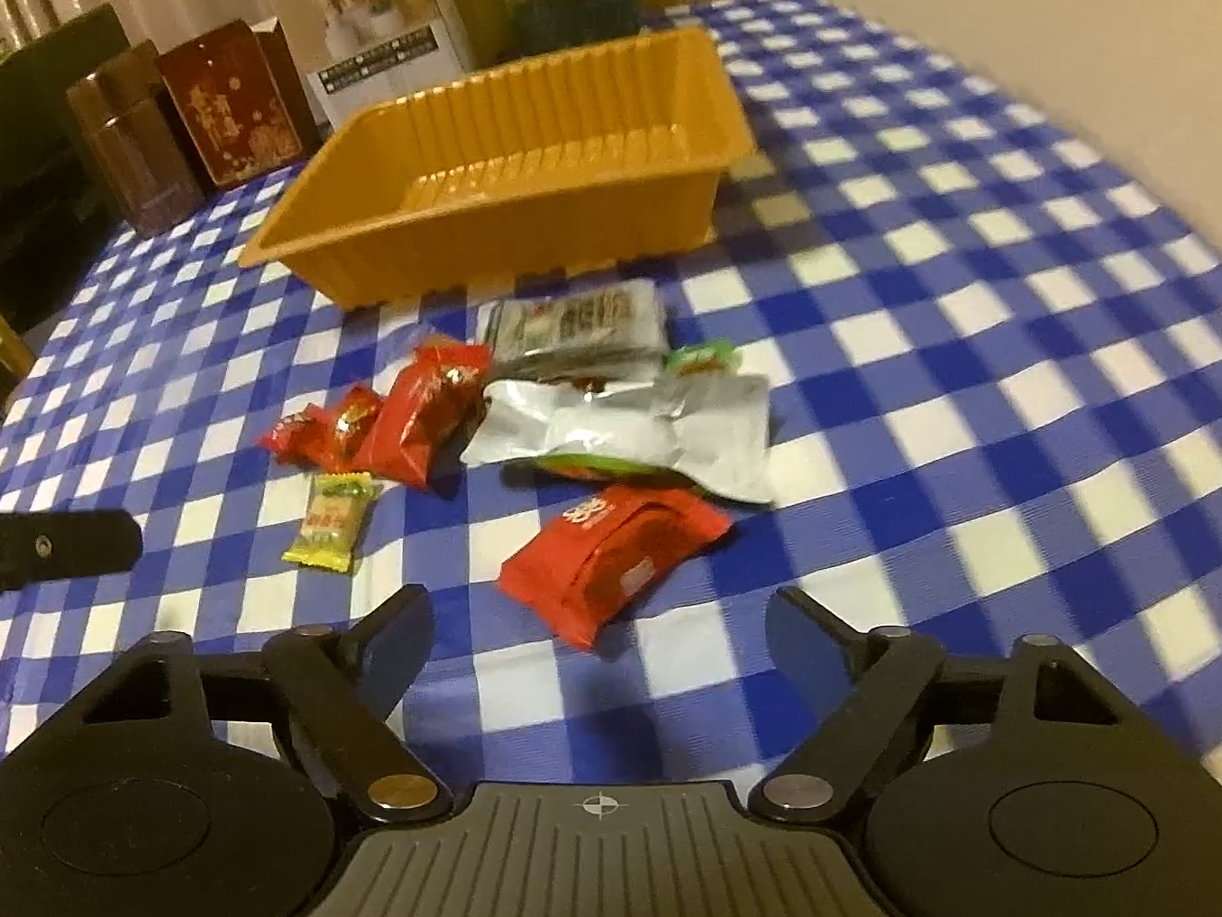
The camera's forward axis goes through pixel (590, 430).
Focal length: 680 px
From the gripper camera's point of view, where exactly is the red packet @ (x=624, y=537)? Please answer with x, y, z in millimeters using the axes x forward, y right, z down.
Answer: 209, 7, 32
